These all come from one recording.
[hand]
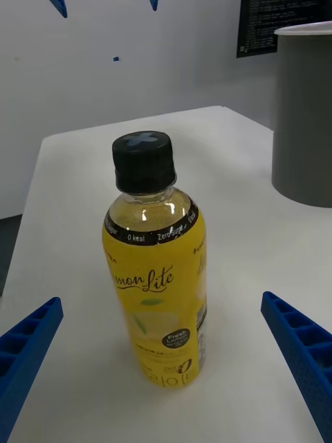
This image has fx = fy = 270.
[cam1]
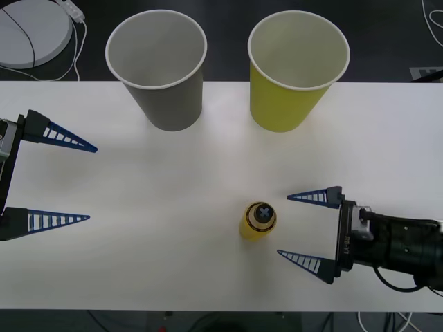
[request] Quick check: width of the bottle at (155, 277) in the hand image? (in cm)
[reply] 5.9
